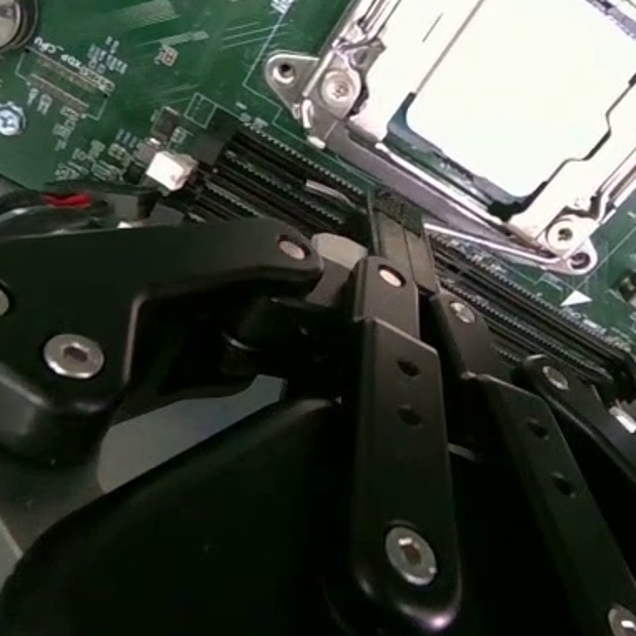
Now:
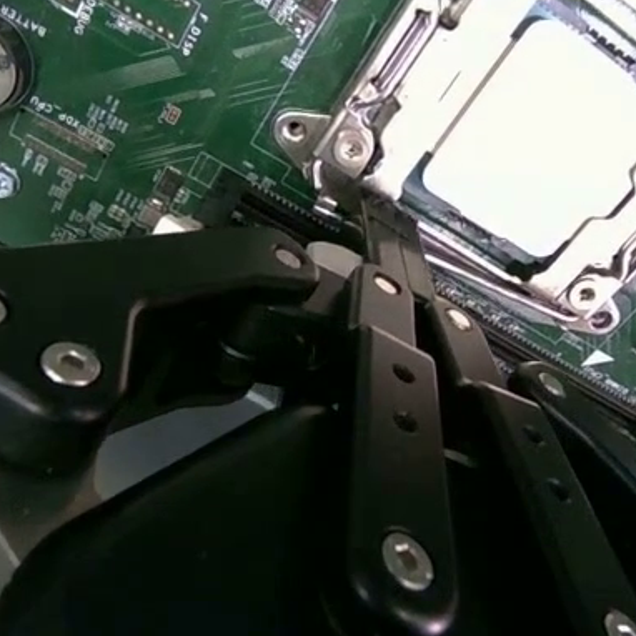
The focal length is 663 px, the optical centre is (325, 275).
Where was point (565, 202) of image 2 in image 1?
[542, 142]
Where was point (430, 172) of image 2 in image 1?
[413, 112]
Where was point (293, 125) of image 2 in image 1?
[284, 67]
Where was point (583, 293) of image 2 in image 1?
[561, 233]
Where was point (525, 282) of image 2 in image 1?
[505, 222]
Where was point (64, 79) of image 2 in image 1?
[65, 20]
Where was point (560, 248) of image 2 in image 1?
[538, 189]
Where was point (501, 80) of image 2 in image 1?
[481, 22]
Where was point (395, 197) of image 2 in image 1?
[380, 137]
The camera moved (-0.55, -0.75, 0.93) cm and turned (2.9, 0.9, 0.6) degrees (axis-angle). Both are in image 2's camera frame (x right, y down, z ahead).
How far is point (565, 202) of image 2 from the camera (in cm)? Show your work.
In image 1: (542, 142)
Lens distortion: small
Corrected for the turn = (542, 142) rotated by (-2.9, -0.9, -0.6) degrees = (527, 175)
Disparity in x = 527 - 565 = -38 px
Pixels from centre = 527 - 325 = 202 px
Depth = (focal length × move right - pixels from centre × move ahead) / disparity = (663 × (-0.55) - 202 × 0.93) / (-38) = (-364.65 - 187.86) / (-38) = -552.51 / (-38) = 14.5 cm
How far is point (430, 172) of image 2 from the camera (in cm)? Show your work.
In image 1: (413, 112)
Lens distortion: small
Corrected for the turn = (413, 112) rotated by (-2.9, -0.9, -0.6) degrees = (400, 147)
Disparity in x = 400 - 430 = -30 px
Pixels from centre = 400 - 325 = 75 px
Depth = (focal length × move right - pixels from centre × move ahead) / disparity = (663 × (-0.55) - 75 × 0.93) / (-30) = (-364.65 - 69.75) / (-30) = -434.4 / (-30) = 14.5 cm
